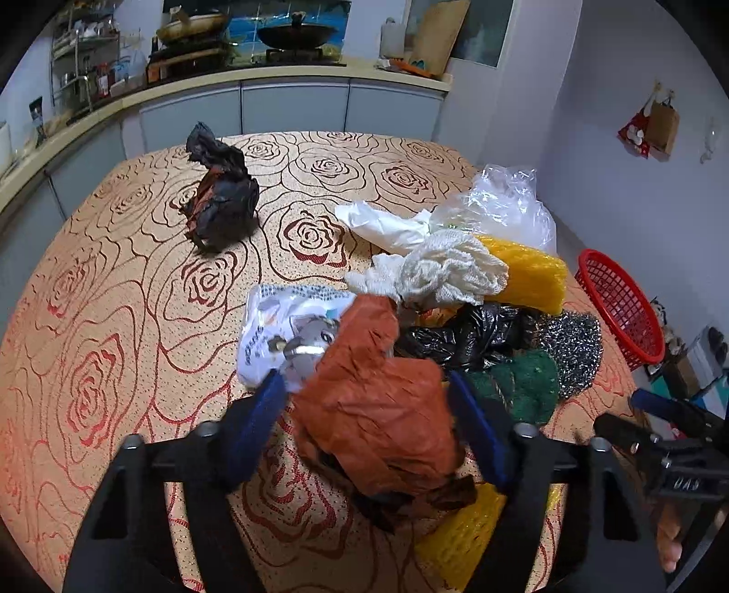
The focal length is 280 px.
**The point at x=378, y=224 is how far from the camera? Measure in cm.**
19.1 centimetres

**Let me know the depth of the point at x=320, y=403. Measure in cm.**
10.0 centimetres

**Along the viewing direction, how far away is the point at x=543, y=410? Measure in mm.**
118 millimetres

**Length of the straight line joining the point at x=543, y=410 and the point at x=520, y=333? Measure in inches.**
2.0 inches

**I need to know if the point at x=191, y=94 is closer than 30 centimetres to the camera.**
no

